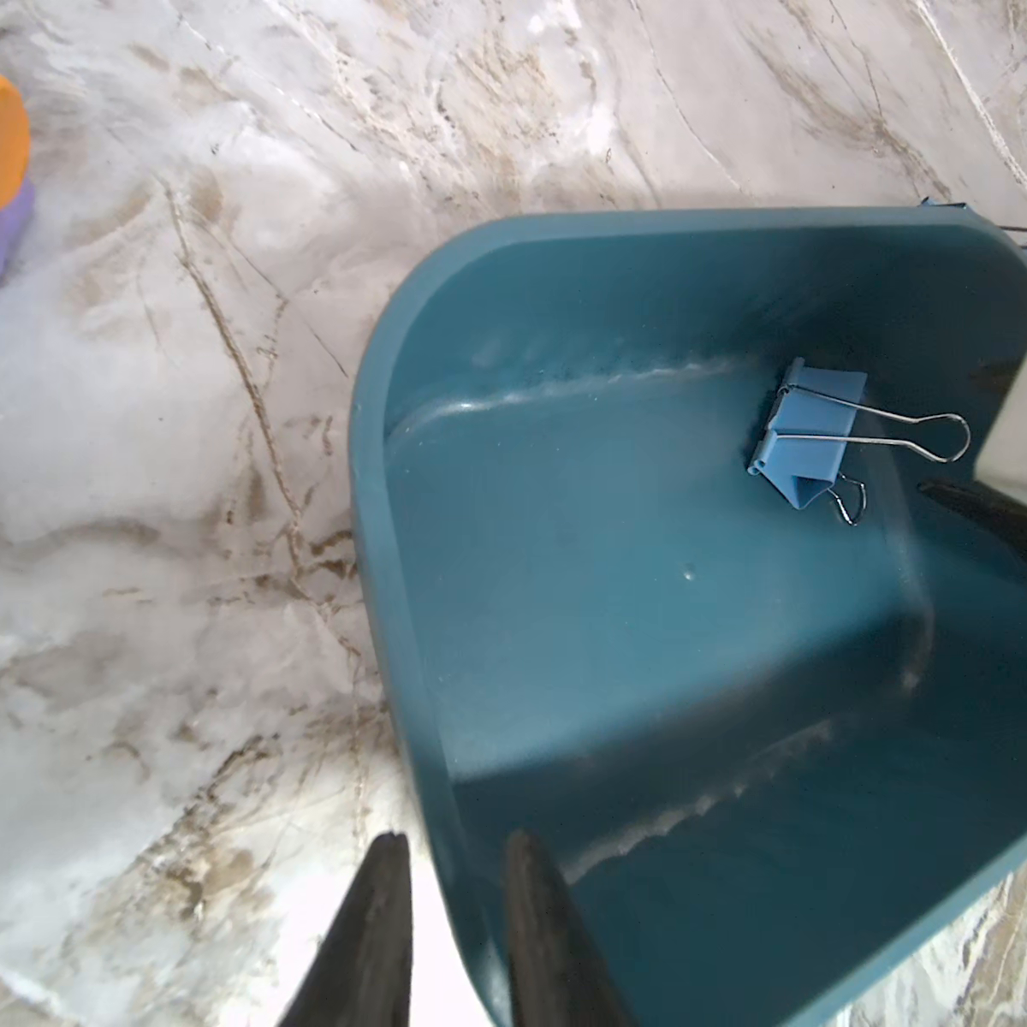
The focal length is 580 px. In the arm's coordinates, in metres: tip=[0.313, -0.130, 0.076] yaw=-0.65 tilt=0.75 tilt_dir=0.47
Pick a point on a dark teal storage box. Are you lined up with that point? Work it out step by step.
Dark teal storage box: at (792, 718)
Going straight down, the gripper lands at: (463, 856)
Error right in the picture ~ 0.150 m
Error up in the picture ~ 0.007 m
Picture right, in the arm's axes = (cos(yaw), sin(yaw)) = (cos(-0.65), sin(-0.65)) = (0.796, -0.605)
Picture up, in the arm's axes = (-sin(yaw), cos(yaw)) = (0.605, 0.796)
Move = error right * picture right + error up * picture up = 0.150 * (0.796, -0.605) + 0.007 * (0.605, 0.796) = (0.124, -0.085) m
Target = tip + move = (0.313, -0.130) + (0.124, -0.085) = (0.437, -0.215) m
Length of the move = sqrt(0.124**2 + (-0.085)**2) = 0.150 m
Lined up (within 0.02 m)? 0.150 >= 0.02, so no
